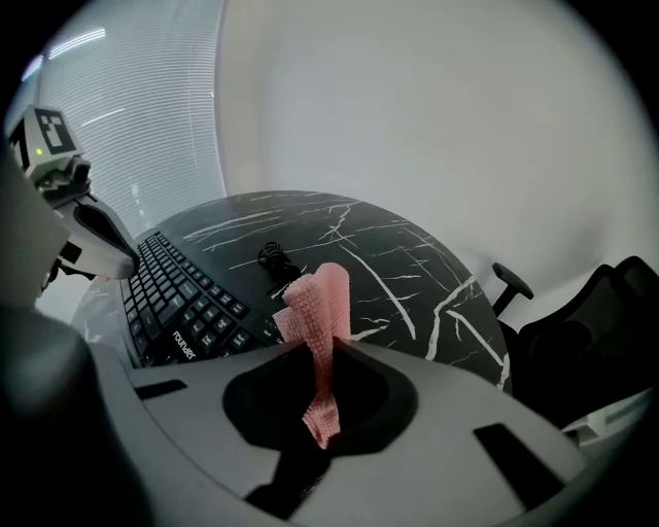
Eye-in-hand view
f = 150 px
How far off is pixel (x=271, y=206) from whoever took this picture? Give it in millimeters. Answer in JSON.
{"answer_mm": 393}
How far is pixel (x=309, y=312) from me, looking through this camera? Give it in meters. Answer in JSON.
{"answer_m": 0.078}
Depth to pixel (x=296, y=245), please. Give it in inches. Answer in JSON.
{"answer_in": 9.9}
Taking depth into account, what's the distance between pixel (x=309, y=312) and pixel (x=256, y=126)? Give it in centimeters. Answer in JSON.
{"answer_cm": 133.7}
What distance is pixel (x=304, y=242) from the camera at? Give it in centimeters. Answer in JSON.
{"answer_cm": 26.1}
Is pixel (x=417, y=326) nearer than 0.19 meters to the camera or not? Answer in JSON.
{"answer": true}
